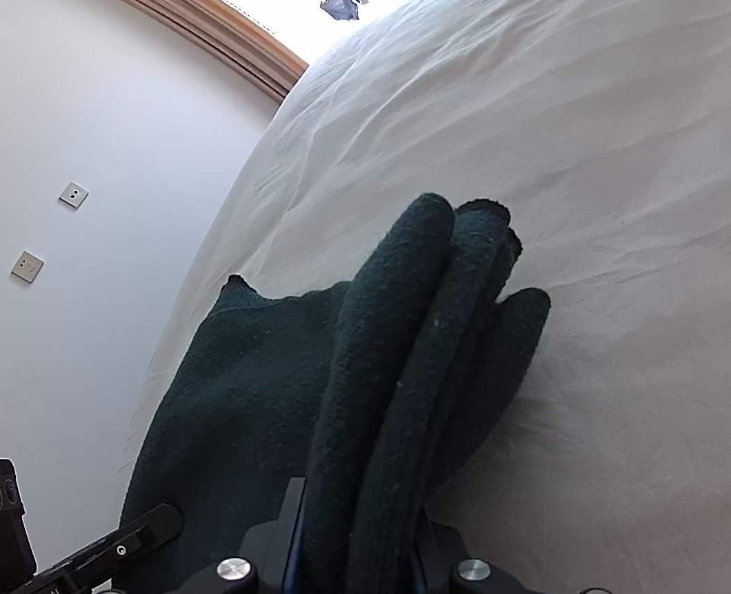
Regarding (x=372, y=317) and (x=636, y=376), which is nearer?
(x=372, y=317)

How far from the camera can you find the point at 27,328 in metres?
0.987

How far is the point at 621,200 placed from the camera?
6.82 inches

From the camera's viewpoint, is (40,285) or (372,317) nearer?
(372,317)

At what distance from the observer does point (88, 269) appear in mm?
1196

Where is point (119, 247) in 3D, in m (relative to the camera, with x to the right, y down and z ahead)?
(-0.850, -0.210, 1.306)

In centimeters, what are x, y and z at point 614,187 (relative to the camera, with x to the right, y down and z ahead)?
(12.2, -6.0, 18.1)

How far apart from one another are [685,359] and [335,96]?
68.1 cm

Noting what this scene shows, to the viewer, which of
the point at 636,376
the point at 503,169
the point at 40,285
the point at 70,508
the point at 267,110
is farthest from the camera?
the point at 267,110

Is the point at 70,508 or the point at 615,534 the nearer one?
the point at 615,534

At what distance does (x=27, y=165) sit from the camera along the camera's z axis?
44.47 inches

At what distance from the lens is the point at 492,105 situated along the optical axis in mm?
306

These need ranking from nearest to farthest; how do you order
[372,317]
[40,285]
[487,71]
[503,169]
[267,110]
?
[372,317], [503,169], [487,71], [40,285], [267,110]

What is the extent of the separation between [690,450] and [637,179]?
0.132m

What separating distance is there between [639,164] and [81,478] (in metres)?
1.360

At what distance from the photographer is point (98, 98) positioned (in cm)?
143.1

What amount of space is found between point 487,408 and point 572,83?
26.6 cm

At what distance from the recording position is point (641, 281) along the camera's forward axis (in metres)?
0.145

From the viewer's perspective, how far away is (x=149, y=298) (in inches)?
52.37

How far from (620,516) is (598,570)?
1.9cm

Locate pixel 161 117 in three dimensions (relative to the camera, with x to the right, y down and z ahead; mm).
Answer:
(-892, -856, 1647)

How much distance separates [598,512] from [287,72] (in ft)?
8.022

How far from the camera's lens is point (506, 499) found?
0.134 metres
